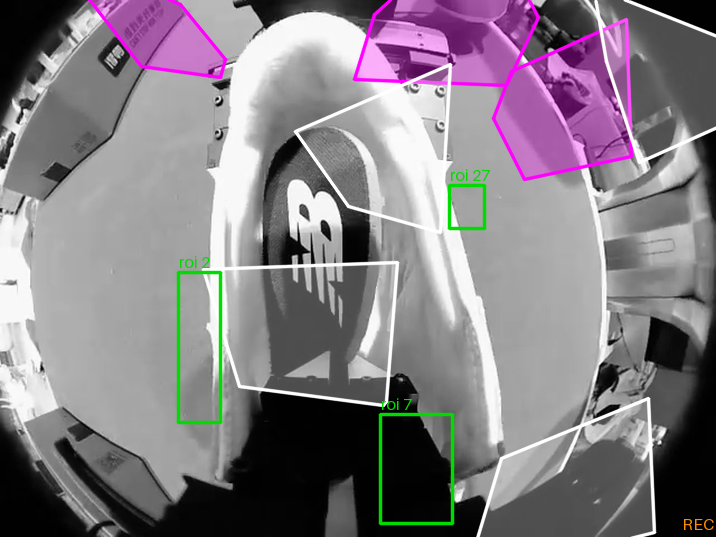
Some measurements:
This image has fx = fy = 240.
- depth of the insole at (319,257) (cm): 10
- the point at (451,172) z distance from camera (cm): 16
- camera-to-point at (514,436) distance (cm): 15
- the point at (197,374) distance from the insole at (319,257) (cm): 14
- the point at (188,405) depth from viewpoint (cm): 14
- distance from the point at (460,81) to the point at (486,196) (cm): 14
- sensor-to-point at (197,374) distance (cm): 14
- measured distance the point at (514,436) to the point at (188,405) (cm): 32
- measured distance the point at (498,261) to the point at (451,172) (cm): 8
